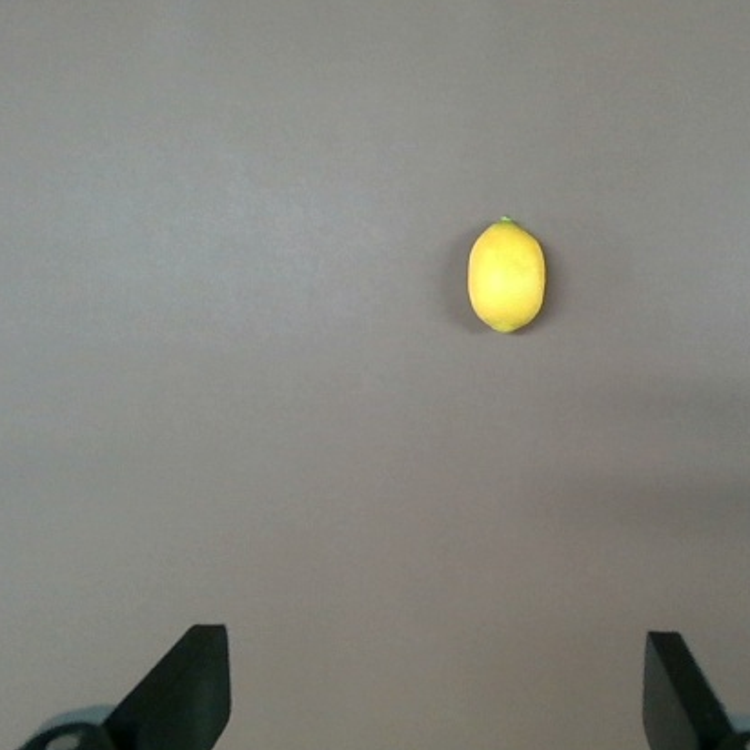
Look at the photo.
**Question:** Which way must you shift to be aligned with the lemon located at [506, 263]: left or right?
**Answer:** Should be right.

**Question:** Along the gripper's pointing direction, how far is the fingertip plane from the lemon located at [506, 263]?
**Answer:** The lemon located at [506, 263]: 39.8 centimetres.

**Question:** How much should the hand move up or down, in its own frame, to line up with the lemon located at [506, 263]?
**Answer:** Go 13.4 centimetres up.

